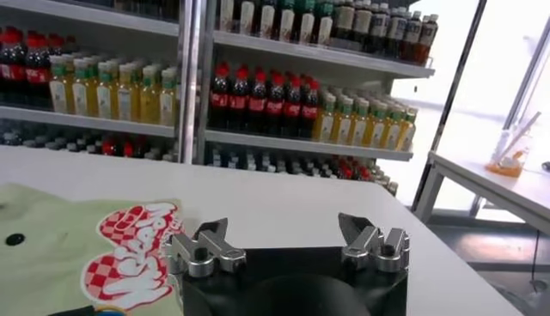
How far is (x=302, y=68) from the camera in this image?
4.549ft

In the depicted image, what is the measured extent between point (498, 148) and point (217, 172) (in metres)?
0.929

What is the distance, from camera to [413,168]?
1.889 metres

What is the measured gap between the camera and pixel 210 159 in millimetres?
1265

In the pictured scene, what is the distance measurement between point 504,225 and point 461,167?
197.0 centimetres

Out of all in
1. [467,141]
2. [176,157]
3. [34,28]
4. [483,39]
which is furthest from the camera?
[467,141]

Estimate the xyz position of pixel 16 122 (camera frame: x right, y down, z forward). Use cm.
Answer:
(-109.0, -16.3, 117.7)

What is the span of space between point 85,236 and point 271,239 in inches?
8.80

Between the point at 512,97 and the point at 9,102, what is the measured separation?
2717 mm

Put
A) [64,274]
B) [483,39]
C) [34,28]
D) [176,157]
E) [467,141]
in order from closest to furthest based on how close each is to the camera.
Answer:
[64,274] < [176,157] < [34,28] < [483,39] < [467,141]

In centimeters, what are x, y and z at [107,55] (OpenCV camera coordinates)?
(-72.6, -45.1, 120.2)

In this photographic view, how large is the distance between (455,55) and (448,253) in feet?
5.467

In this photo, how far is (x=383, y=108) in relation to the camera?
1.160 metres

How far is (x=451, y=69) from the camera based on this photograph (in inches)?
66.86

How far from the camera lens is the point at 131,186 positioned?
45.4 centimetres

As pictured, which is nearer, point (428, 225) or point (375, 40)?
point (375, 40)

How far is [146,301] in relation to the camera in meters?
0.258

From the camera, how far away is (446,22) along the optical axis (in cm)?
158.5

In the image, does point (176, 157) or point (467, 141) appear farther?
point (467, 141)

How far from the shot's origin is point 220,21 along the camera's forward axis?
1.008 metres

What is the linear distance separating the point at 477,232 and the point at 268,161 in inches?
75.32

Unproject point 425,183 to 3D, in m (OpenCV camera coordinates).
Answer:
(0.584, 0.087, 1.125)
